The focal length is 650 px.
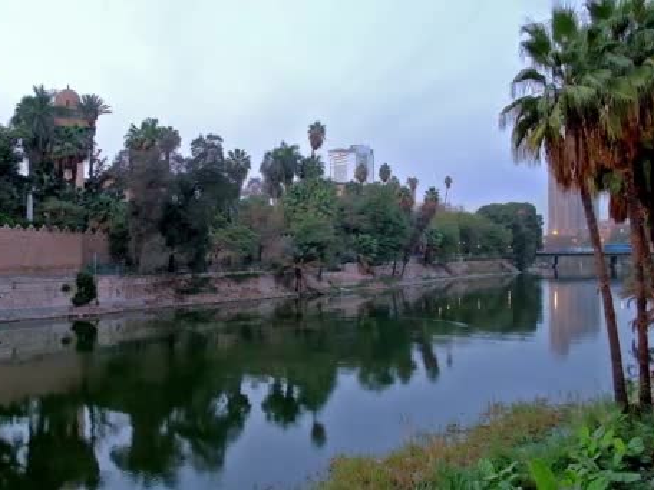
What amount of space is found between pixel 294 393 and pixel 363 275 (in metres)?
51.1

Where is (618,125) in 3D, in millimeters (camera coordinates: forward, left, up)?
(12141, -5336, 2192)

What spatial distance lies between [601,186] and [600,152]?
378 centimetres

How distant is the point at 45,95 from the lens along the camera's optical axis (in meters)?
55.0

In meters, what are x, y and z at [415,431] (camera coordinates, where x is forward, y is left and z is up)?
(16.91, -2.26, -4.82)

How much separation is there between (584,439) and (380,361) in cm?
1793

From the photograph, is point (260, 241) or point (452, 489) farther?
point (260, 241)

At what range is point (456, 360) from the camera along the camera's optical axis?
2869cm

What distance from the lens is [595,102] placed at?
12.2m

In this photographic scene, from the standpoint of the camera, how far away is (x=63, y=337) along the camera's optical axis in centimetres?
3554

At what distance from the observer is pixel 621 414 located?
12.7 metres

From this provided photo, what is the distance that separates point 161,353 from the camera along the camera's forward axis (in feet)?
102

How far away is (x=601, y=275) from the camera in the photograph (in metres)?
13.7

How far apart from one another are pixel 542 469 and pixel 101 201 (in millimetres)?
50863

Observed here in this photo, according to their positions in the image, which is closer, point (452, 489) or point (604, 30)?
point (452, 489)

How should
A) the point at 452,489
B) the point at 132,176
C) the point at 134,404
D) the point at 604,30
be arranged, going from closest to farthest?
the point at 452,489, the point at 604,30, the point at 134,404, the point at 132,176

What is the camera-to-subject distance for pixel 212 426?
61.5ft

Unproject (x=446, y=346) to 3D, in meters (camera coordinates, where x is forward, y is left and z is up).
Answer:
(32.83, -5.96, -5.05)

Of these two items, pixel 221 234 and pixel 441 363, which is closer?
pixel 441 363

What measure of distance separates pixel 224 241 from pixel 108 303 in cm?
1200

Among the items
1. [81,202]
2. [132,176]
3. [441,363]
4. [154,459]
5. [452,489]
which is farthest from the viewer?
[81,202]

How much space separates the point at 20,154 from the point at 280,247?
903 inches

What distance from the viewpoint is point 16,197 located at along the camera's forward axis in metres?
51.9
